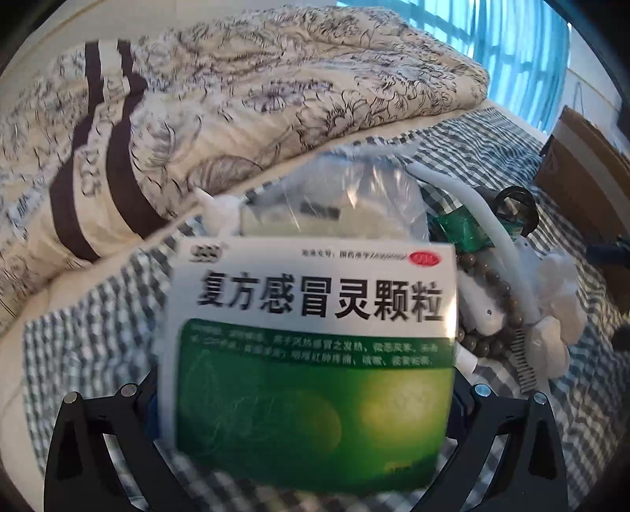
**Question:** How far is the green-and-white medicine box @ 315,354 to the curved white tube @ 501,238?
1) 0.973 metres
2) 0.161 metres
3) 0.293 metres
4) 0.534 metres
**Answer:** 2) 0.161 metres

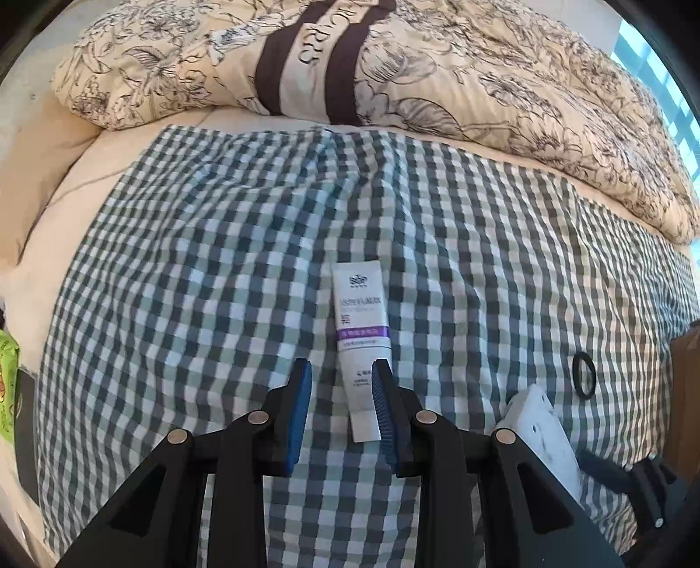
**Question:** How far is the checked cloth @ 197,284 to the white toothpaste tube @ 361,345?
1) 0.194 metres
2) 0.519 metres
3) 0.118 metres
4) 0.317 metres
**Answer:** 3) 0.118 metres

